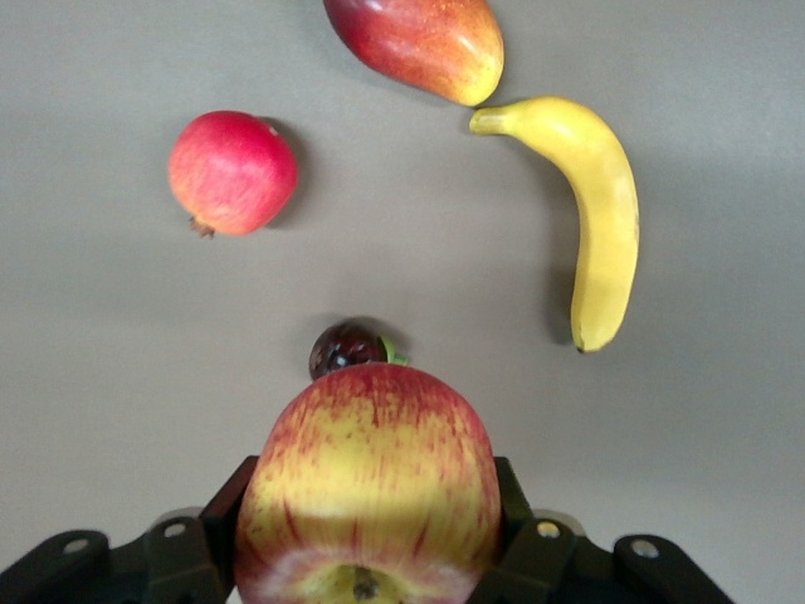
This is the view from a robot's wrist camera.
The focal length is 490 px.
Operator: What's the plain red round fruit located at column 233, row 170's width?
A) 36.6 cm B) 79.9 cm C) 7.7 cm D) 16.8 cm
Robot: C
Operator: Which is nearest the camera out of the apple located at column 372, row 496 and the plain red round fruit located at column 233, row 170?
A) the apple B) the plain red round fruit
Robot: A
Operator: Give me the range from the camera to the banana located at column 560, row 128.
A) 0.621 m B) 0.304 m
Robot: B
